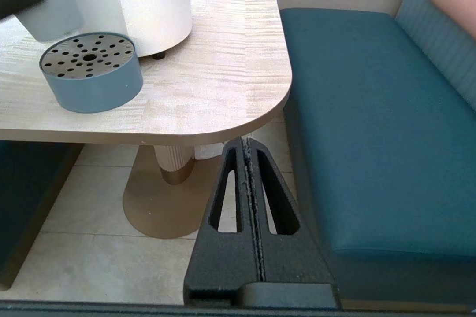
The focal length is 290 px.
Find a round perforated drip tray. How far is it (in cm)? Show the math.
Position in the image: (86, 56)
Edges: (41, 64), (134, 47)
Apparent size = √((134 - 41)² + (64 - 47)²) = 95 px
True size ≈ 11.7 cm
Depth = focal length × true size / apparent size = 290 × 11.7 / 95 = 35.7 cm
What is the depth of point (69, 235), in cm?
104.6
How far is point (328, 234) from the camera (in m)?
0.60
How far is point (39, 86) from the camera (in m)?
0.41
